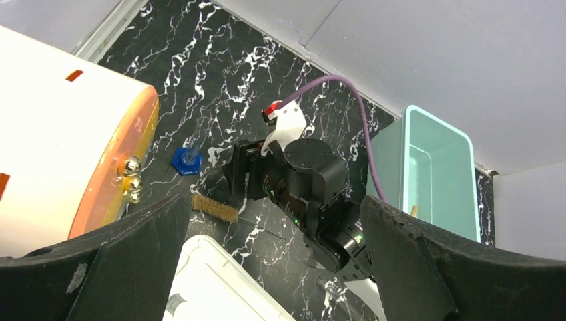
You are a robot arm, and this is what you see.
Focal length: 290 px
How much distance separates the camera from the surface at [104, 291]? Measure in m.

0.078

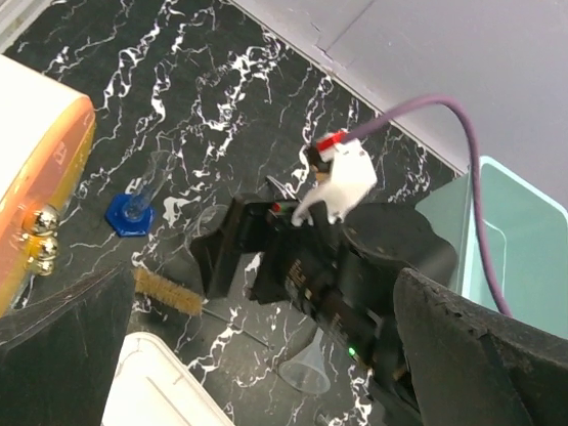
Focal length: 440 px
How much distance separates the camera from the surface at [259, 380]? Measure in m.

0.533

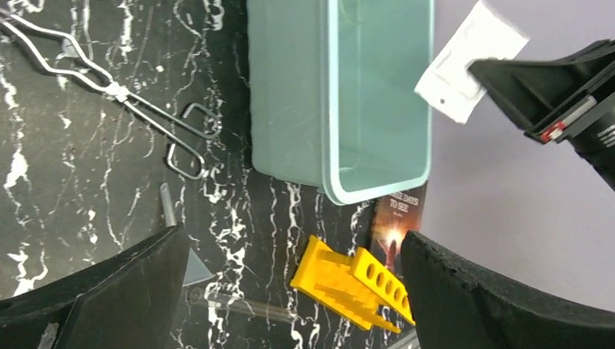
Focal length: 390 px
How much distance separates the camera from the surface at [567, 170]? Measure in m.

0.695

